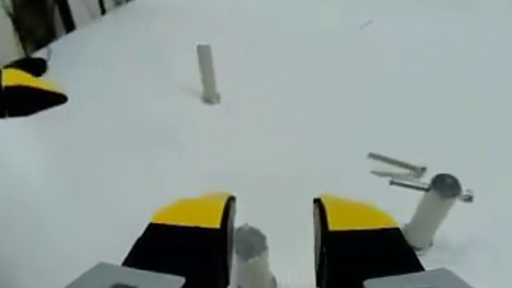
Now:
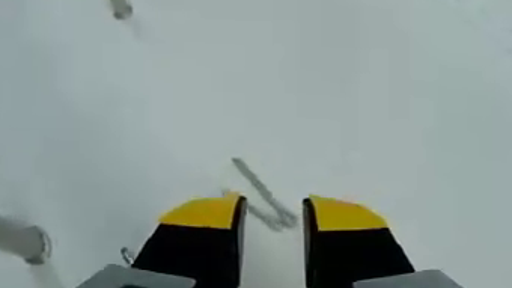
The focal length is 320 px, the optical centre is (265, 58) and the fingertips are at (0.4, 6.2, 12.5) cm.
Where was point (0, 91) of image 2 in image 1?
[124, 180]
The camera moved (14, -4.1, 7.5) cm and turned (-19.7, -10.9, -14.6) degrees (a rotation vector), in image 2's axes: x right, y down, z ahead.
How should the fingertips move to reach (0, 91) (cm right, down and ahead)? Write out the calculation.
Match in image 1: (124, 180)
Lens distortion: too large to triangulate
Depth ≈ 20.0 cm
Right of the camera ≈ -22.4 cm
Down from the camera ≈ 2.8 cm
From the fingertips = (right, down, depth) − fingertips = (-22.4, 2.8, 20.0) − (0.4, 6.2, 12.5) = (-22.8, -3.4, 7.5) cm
Between the fingers? no
